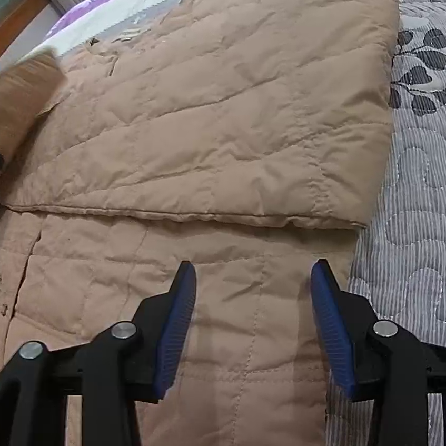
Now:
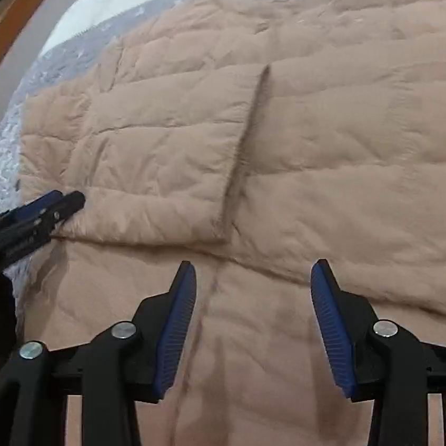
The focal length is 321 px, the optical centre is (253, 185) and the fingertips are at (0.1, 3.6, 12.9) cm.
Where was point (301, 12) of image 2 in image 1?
[135, 45]
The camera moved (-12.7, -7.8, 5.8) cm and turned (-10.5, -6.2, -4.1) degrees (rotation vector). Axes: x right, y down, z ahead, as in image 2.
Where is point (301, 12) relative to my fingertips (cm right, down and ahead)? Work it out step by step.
In image 1: (135, 45)
Lens distortion: too large to triangulate
Depth ≈ 24.0 cm
Right of the camera ≈ 4.1 cm
Down from the camera ≈ -14.5 cm
From the fingertips = (right, down, depth) - fingertips = (4.1, -14.5, 24.0) - (0.1, 3.6, 12.9) = (4.0, -18.1, 11.1) cm
Is that point where the fingertips would close? no
